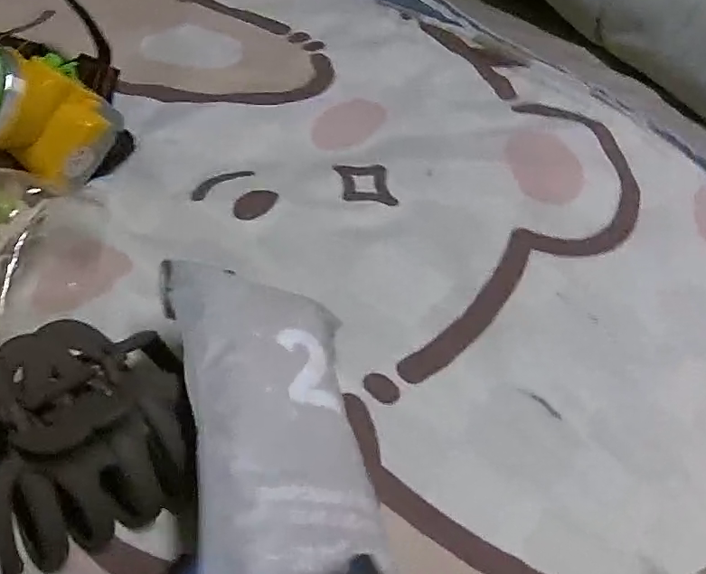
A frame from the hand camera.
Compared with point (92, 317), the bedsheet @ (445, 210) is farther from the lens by 74 mm.
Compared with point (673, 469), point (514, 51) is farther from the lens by 151 mm.
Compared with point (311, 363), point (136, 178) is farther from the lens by 137 mm.
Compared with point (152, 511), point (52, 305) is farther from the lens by 63 mm.
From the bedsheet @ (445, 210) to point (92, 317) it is 167 mm.
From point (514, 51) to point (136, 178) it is 242 mm.
